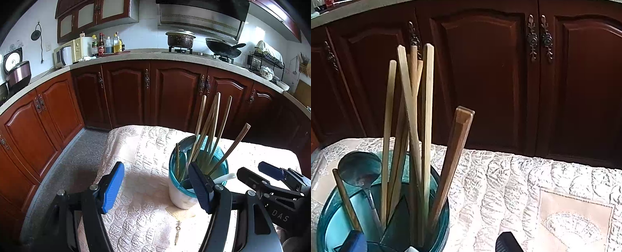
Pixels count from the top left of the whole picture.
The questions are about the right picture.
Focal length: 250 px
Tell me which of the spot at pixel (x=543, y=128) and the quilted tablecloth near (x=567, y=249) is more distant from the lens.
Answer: spot at pixel (x=543, y=128)
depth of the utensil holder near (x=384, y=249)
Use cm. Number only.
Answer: 18.1
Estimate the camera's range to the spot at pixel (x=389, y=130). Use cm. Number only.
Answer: 21.2
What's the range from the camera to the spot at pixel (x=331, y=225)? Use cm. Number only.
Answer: 18.9
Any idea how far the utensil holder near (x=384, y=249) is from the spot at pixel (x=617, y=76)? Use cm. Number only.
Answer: 84.0
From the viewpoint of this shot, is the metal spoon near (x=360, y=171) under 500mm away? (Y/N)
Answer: Y.
